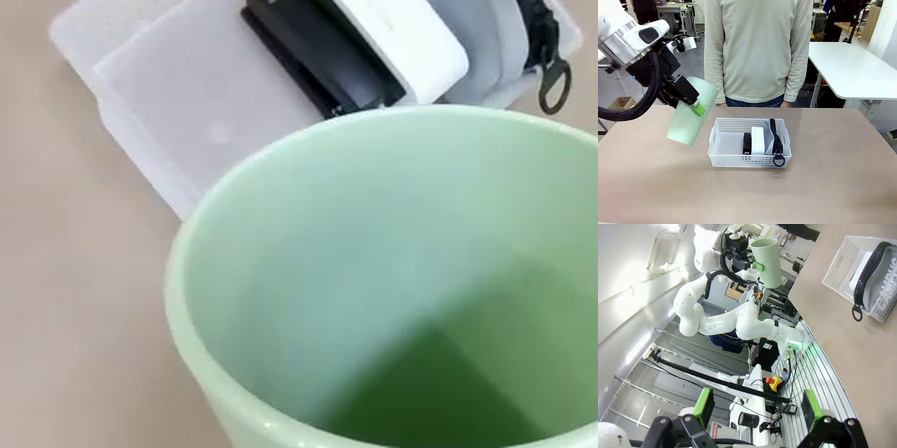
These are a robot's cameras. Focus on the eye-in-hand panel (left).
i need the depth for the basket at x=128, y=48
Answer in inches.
16
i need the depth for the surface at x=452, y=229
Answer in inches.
5
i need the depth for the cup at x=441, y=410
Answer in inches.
6
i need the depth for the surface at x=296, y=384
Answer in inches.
5
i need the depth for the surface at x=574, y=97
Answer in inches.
19
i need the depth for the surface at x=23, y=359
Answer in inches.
15
